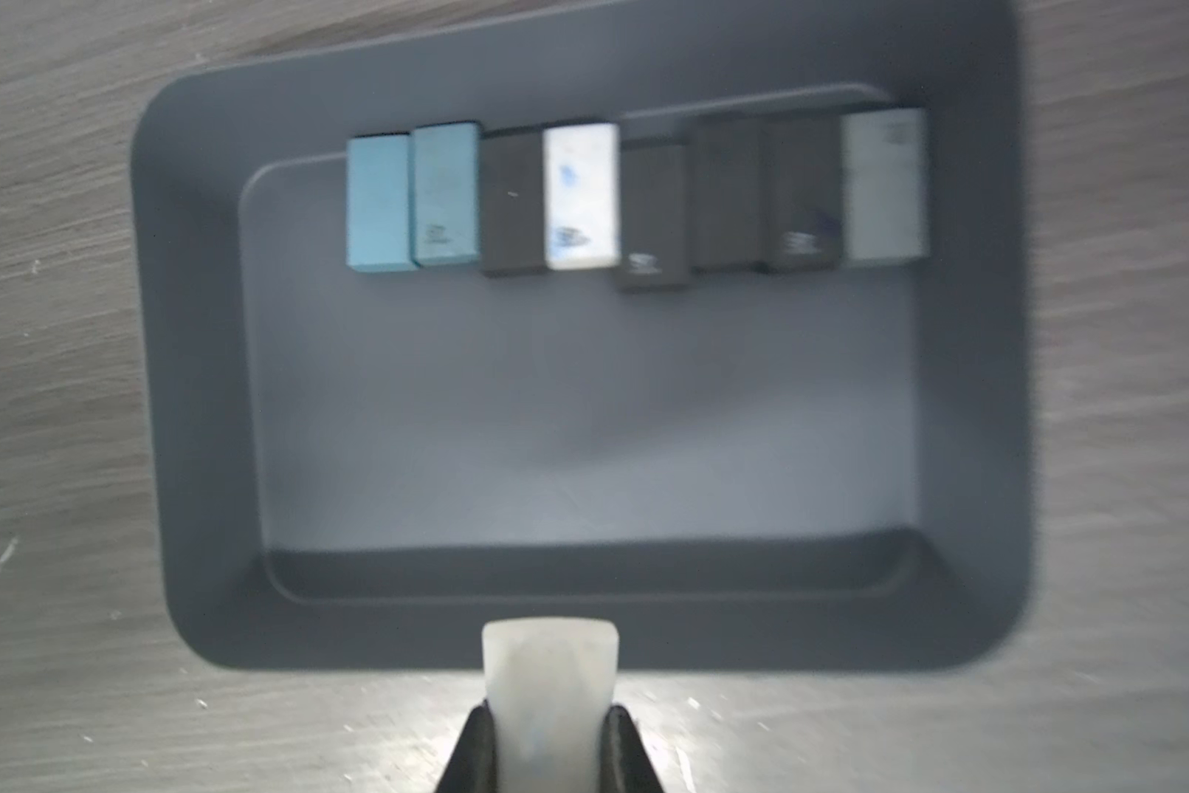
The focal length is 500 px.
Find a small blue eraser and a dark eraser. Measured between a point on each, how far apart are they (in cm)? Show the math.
Small blue eraser: at (443, 145), depth ≈ 18.0 cm
Dark eraser: at (650, 164), depth ≈ 17.1 cm
Gap across the image ≈ 7.4 cm
Depth gap = 18.0 - 17.1 = 0.9 cm
Distance = √(gap across the image² + depth gap²) = √(7.4² + 0.9²) = 7.5 cm
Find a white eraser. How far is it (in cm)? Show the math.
Position in the image: (581, 149)
Edges: (546, 197), (618, 195)
Apparent size = √((618 - 546)² + (197 - 195)²) = 72 px
True size ≈ 2.5 cm
Distance = focal length × true size / apparent size = 500 × 2.5 / 72 = 17.4 cm
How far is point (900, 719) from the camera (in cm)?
18.0
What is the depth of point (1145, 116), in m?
0.162
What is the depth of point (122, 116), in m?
0.212
